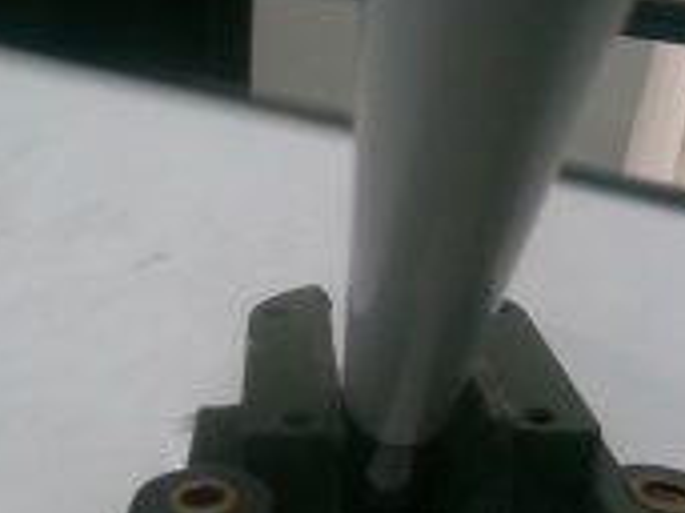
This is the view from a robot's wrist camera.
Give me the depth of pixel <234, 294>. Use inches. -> Close to 5.4 inches.
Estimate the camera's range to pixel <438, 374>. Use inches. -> 2.8 inches.
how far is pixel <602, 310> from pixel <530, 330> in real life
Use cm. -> Roughly 4.0 centimeters.
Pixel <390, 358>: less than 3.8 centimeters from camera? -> no
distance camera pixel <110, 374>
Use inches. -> I'd estimate 5.4 inches.
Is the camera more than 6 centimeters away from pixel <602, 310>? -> yes
